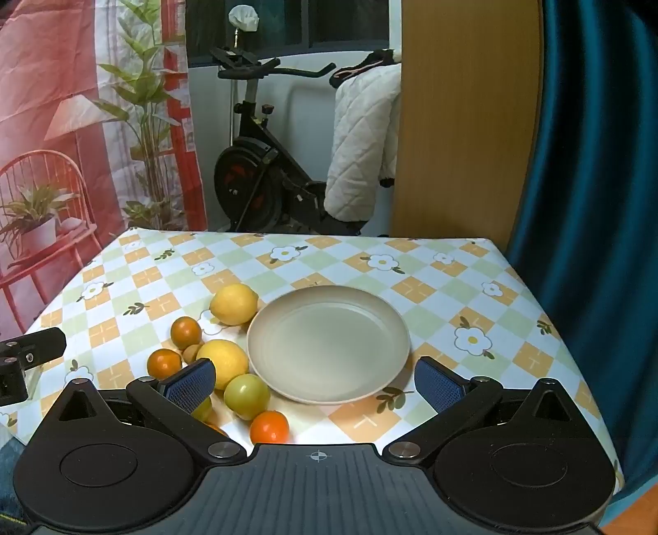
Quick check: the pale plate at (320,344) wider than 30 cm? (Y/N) N.
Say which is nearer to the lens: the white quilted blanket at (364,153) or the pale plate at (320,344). pale plate
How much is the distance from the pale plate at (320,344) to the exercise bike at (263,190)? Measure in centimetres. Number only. 112.2
